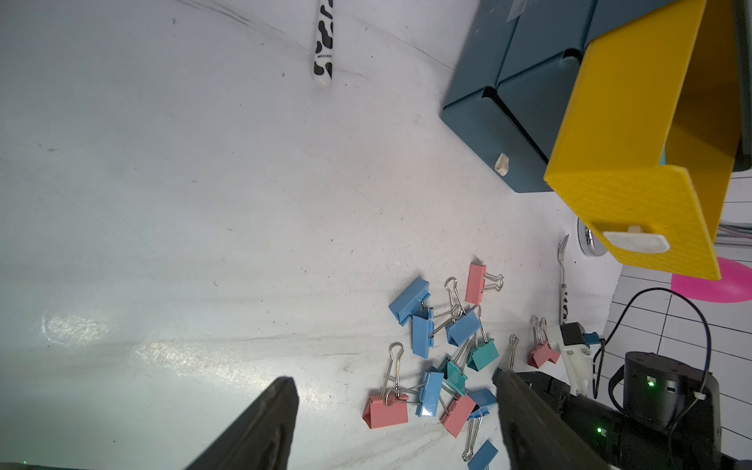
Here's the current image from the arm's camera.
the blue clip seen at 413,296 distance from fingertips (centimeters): 21.0
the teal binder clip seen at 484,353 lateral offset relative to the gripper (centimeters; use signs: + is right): 13.8
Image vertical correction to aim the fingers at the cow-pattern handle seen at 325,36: up
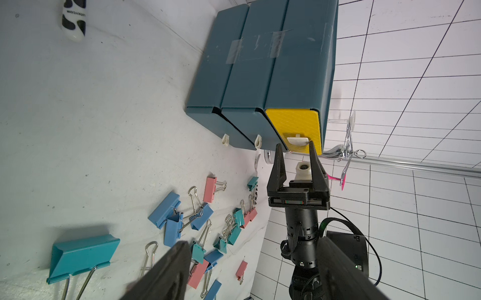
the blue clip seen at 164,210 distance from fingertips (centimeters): 22.5
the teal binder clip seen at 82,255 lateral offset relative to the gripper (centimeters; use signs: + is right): -17.6
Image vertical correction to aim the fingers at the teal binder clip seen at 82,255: down
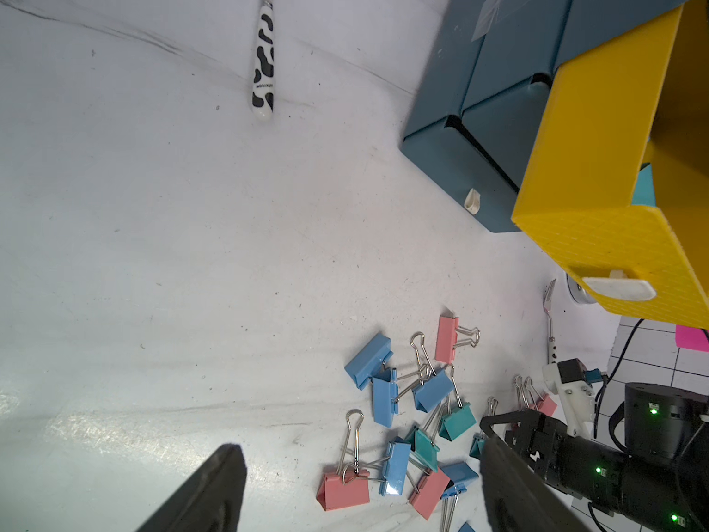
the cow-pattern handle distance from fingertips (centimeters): 24.5
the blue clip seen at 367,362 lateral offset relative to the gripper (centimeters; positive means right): 1.4
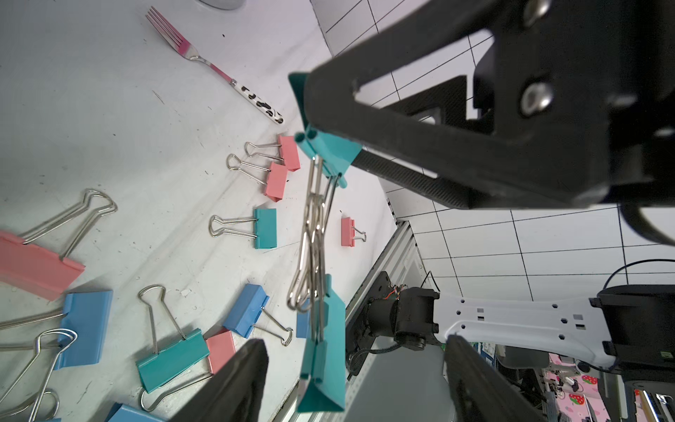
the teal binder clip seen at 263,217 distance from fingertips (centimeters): 24.9
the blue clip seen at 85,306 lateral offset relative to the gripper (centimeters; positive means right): -20.3
